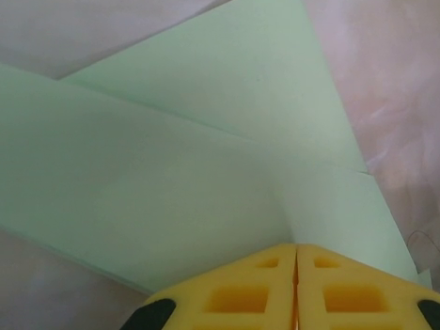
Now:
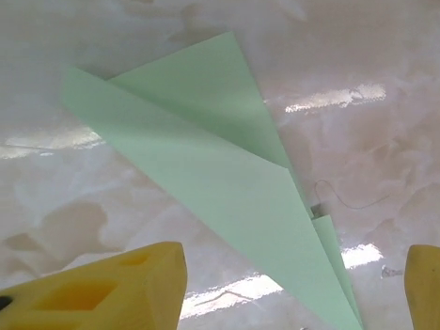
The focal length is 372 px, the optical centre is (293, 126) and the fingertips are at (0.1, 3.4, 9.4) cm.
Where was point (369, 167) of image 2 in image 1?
out of view
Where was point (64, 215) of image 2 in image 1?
out of view
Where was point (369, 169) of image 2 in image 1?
out of view
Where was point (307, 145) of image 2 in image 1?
[406, 181]
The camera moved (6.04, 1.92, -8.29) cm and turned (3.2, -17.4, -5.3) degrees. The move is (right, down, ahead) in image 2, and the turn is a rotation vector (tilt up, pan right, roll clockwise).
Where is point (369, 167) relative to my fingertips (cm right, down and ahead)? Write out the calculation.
Same point in image 1: out of view, so can't triangulate
Depth ≈ 19.3 cm
Right of the camera = (x − centre x) × depth / focal length = (369 − 293) × 19.3 / 372 = 3.9 cm
Down from the camera = (y − centre y) × depth / focal length = (167 − 126) × 19.3 / 372 = 2.1 cm
From the fingertips = (right, down, depth) − fingertips = (3.9, 2.1, 19.3) − (0.1, 3.4, 9.4) = (3.8, -1.3, 9.9) cm
Would closing now pinch that exact spot? no
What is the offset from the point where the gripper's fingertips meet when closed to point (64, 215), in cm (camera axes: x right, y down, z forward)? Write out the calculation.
Same point in image 1: out of view, so can't triangulate
Depth ≈ 15.7 cm
Right of the camera = (x − centre x) × depth / focal length = (64 − 293) × 15.7 / 372 = -9.7 cm
Down from the camera = (y − centre y) × depth / focal length = (215 − 126) × 15.7 / 372 = 3.8 cm
From the fingertips = (right, down, depth) − fingertips = (-9.7, 3.8, 15.7) − (0.1, 3.4, 9.4) = (-9.8, 0.4, 6.3) cm
Would closing now pinch that exact spot? no
